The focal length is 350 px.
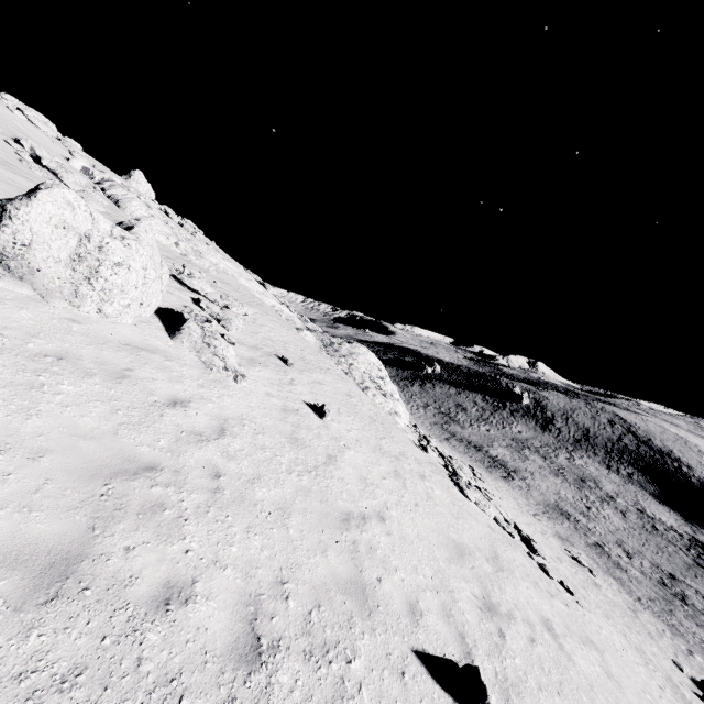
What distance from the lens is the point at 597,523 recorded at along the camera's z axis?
39125mm

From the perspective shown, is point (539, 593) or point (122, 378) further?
point (539, 593)

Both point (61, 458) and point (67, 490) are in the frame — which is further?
point (61, 458)

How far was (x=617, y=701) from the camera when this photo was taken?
8086 mm

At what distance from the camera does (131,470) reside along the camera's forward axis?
5.28m

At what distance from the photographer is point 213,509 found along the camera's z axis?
555 cm

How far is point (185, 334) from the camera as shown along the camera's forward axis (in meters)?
10.1

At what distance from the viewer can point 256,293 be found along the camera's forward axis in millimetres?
25125

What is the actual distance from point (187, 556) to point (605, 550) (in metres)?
40.9

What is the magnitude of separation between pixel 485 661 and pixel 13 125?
29003mm

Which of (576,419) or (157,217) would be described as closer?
(157,217)

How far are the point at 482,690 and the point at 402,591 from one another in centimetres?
180

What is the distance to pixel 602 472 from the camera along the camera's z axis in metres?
59.5

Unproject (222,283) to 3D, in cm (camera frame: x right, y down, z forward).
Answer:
(-750, -399, 2042)

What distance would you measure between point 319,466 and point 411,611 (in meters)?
3.64

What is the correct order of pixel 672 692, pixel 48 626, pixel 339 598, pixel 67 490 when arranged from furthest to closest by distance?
pixel 672 692 → pixel 339 598 → pixel 67 490 → pixel 48 626

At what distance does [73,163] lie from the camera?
20.2 metres

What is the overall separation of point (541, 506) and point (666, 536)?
57.2 ft

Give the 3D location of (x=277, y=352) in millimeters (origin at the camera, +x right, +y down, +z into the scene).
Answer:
(-3260, 24, 15453)

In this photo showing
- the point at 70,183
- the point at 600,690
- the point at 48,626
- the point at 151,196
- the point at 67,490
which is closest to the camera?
the point at 48,626

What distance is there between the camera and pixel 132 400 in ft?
21.9

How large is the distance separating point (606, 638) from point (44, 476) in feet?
57.7

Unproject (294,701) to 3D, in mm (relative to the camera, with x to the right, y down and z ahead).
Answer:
(-631, 3816, 3846)
